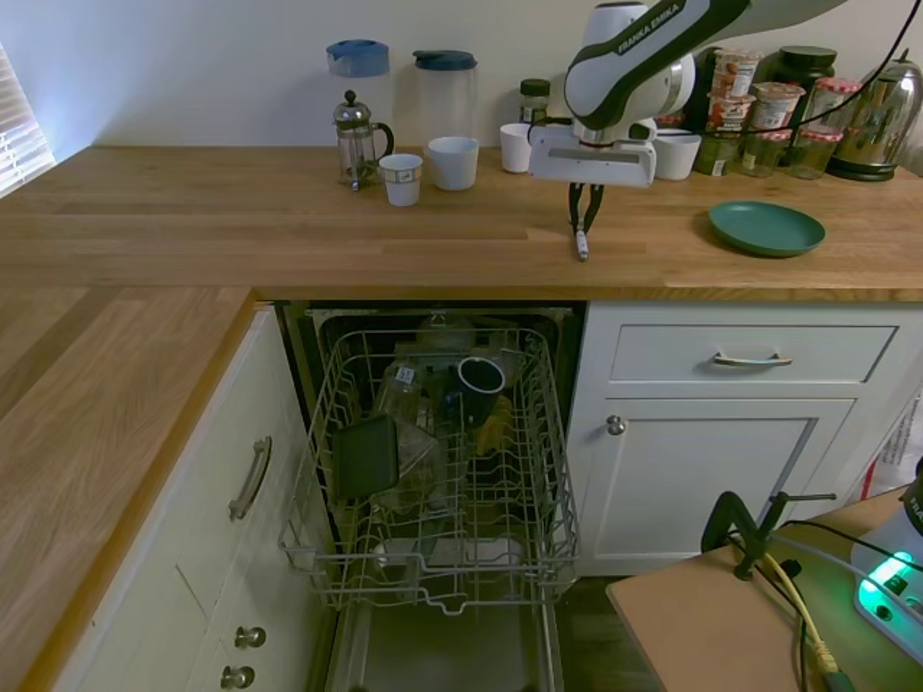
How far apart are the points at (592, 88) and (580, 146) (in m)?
0.187
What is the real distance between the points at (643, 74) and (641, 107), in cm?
7.8
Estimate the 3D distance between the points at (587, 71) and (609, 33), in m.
0.117
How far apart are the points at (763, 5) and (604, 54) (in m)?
0.174
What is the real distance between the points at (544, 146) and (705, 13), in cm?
34.0
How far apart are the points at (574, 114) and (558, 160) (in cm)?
16.9
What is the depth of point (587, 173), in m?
0.911
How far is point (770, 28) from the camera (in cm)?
58.4
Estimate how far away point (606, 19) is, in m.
0.759
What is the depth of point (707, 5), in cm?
57.1
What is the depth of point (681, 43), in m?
0.603
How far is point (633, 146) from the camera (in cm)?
86.5
